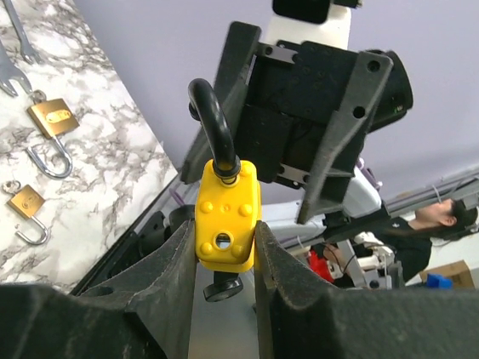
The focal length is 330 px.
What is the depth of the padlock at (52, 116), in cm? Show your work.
True size ~ 7.3 cm
Edges: (35, 92), (64, 132)
Size in the image = sqrt((64 - 35)**2 + (132 - 92)**2) = 49 px
Distance from the camera = focal length * true size / size in the image = 330 * 7.3 / 49 = 49.2 cm
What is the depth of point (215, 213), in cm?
13.6
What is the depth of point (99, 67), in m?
0.679
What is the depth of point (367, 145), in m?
0.741
